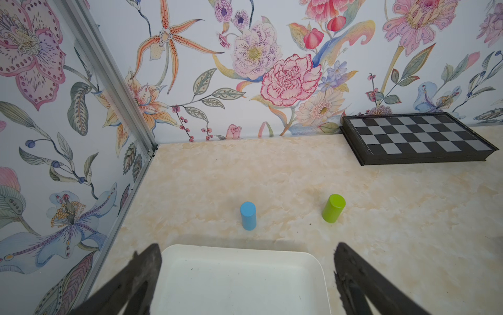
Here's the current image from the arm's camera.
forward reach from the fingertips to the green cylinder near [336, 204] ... 19.3cm
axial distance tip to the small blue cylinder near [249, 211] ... 18.6cm
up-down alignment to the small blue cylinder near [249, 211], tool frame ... down by 15.1cm
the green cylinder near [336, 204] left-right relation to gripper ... right
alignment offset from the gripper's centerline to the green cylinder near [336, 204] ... right by 16.3cm, down by 14.0cm
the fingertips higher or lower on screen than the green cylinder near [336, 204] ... lower
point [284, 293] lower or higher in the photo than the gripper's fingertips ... lower
